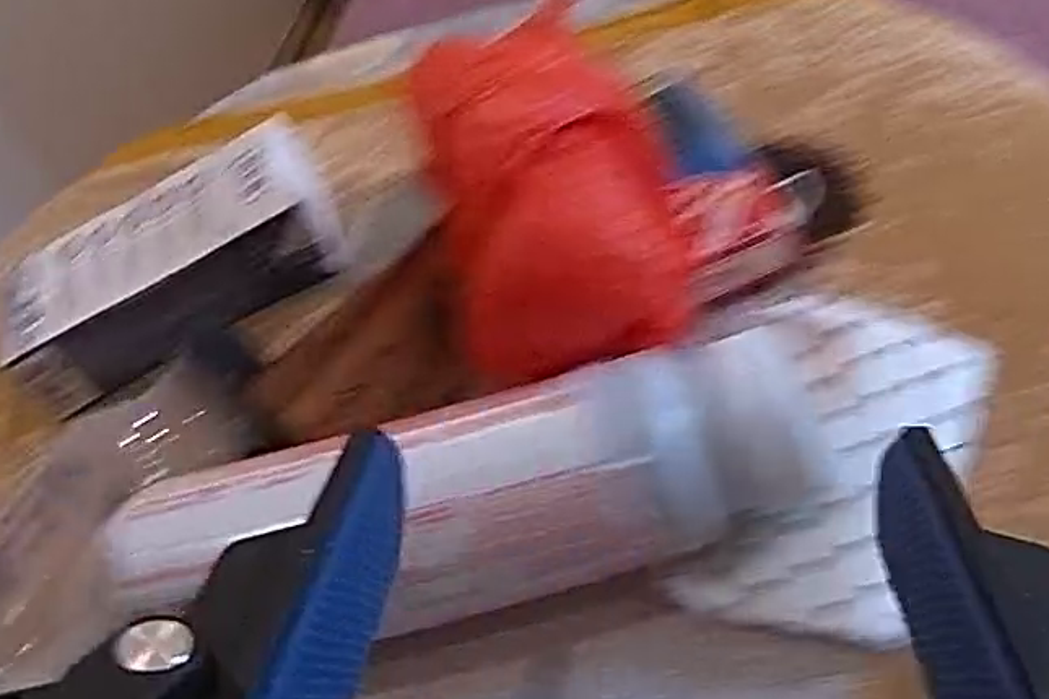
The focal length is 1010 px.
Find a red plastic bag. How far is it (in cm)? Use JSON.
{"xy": [573, 259], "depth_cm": 21.7}
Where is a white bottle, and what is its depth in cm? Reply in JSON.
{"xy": [628, 464], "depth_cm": 20.0}
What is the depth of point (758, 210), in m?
0.279
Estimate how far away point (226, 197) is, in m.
0.334
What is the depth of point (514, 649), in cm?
22.7
